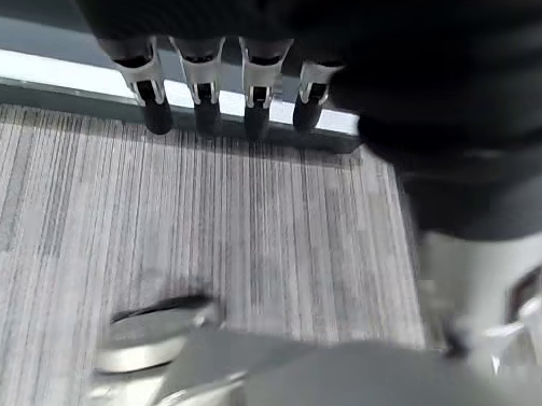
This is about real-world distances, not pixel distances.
* **direct distance the point at column 371, row 201–the point at column 464, row 256:** 693 millimeters
* **the point at column 381, row 94 depth from viewpoint:** 61 millimeters
* **distance camera to the point at column 371, row 201:** 779 millimeters
* **the point at column 334, row 254 camera distance:** 707 millimeters
